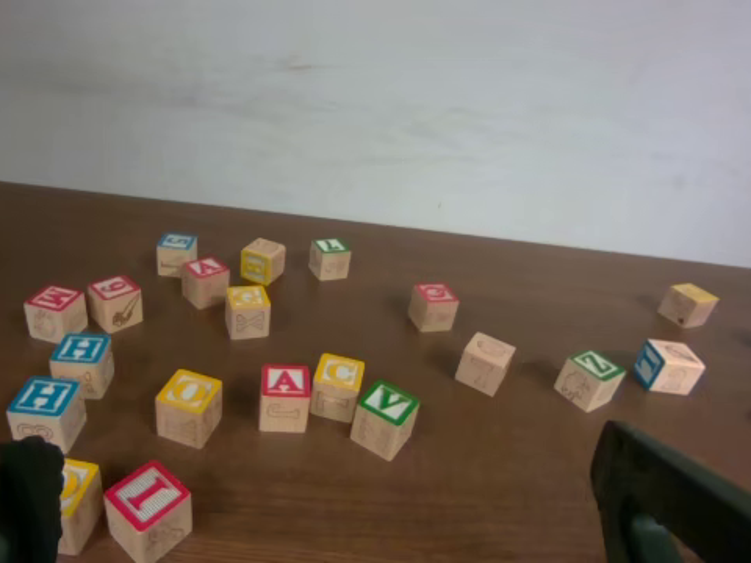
(1) Which is farther away in this picture, the block at [188, 401] or the red-lettered cube at [205, 276]?
Solution: red-lettered cube
(2) How broad is the red-lettered cube at [205, 276] in inches? Just the number.
Solution: 1.5
(3) Measure the straight-line distance from the block at [188, 401] to the red-lettered cube at [205, 276]. Answer in inches. Just the number.
Solution: 5.7
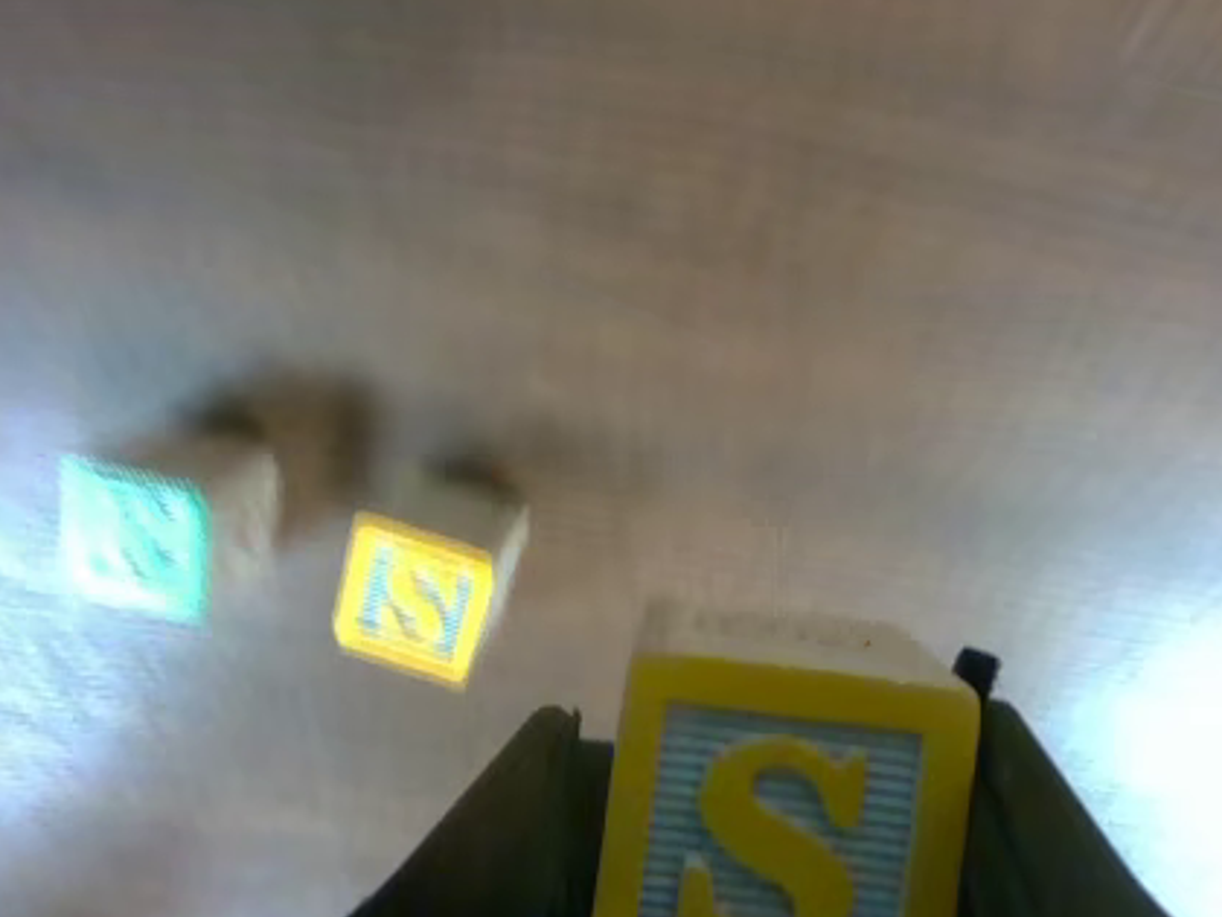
(4) Which is farther away in this picture, the block at [798, 720] or the cube at [429, 563]?
Solution: cube
(5) How broad is the cube at [429, 563] in inches? Just the number.
Solution: 1.3
(6) Measure the straight-line distance from the cube at [429, 563] to the block at [798, 720]. Answer in inches. Just the number.
Solution: 5.4
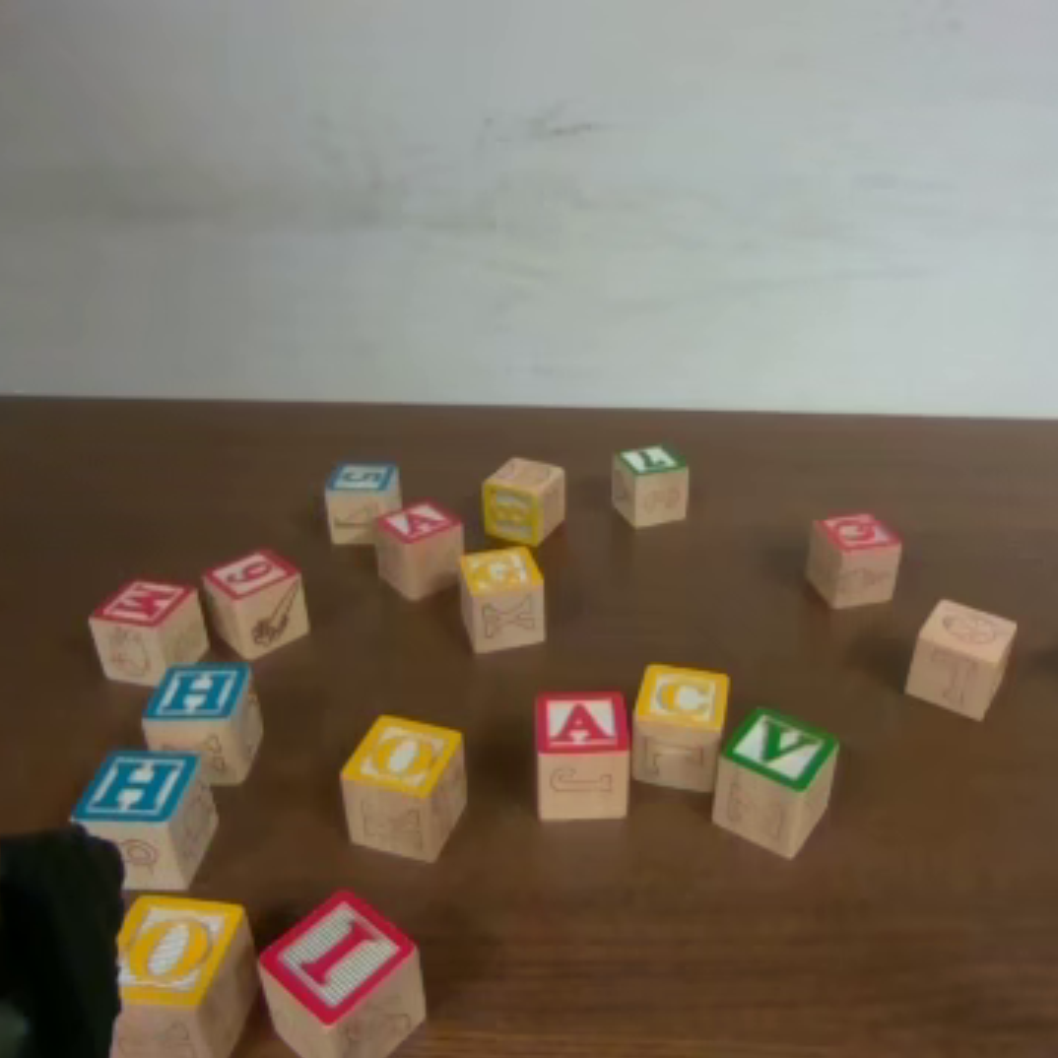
(7) Which is farther away in this picture, the block at [403, 772] or the red-lettered cube at [149, 622]?
Solution: red-lettered cube
(8) How broad is the block at [403, 772] in inches? Just the number.
Solution: 1.6
(9) Measure the straight-line distance from the red-lettered cube at [149, 622] to the block at [403, 772]. Answer in inches. Just the number.
Solution: 5.3
